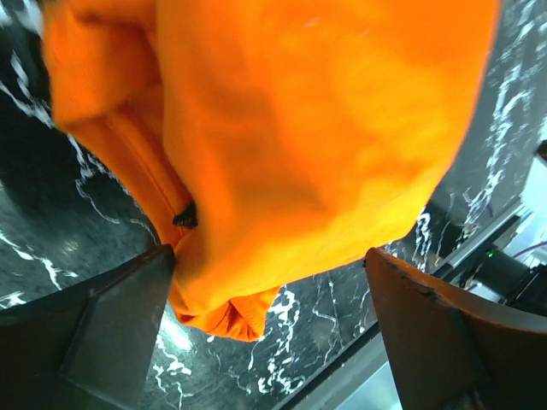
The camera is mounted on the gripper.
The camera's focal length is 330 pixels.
**Question:** How far must the jaws travel forward to reach the level of the orange cloth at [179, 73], in inches? Answer in JSON.
**Answer:** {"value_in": 0.8}

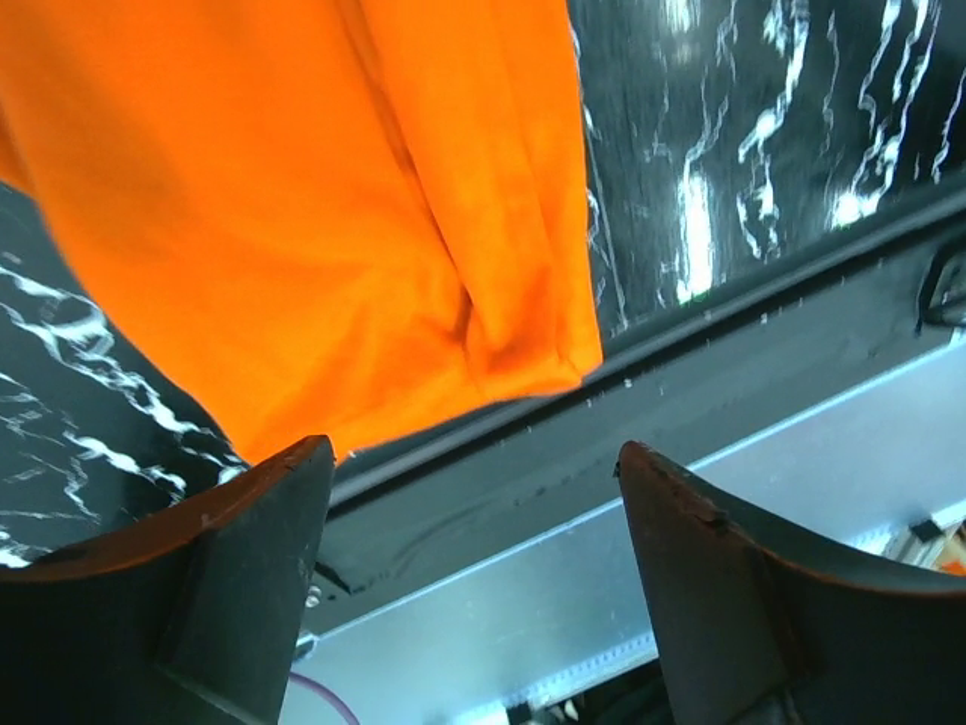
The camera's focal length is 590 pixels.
**Question:** How far must the jaws travel forward to reach the level of the orange cloth at [320, 203], in inches? Answer in JSON.
**Answer:** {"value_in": 3.7}

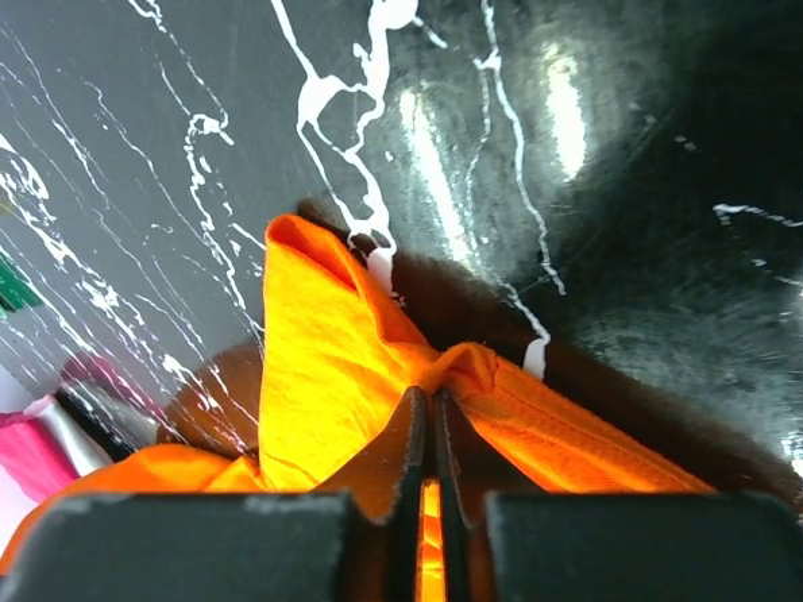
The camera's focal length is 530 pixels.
**Question:** How far must the jaws travel forward to reach the level of the orange cloth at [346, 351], in inches? Answer in JSON.
**Answer:** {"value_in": 0.8}

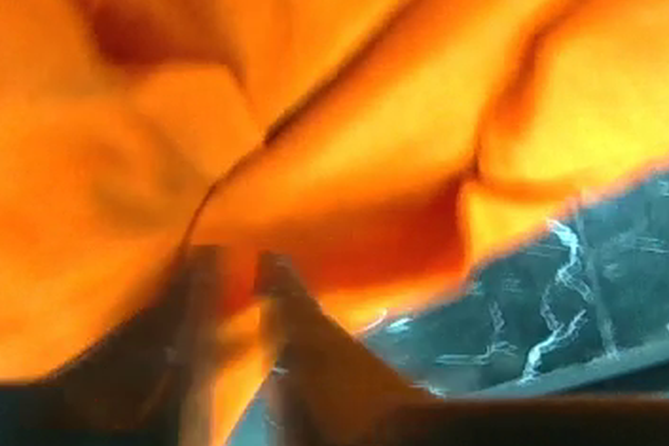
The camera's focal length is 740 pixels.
**Question:** How far must the jaws travel forward to reach the level of the orange fabric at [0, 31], in inches? Answer in JSON.
**Answer:** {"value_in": 0.5}

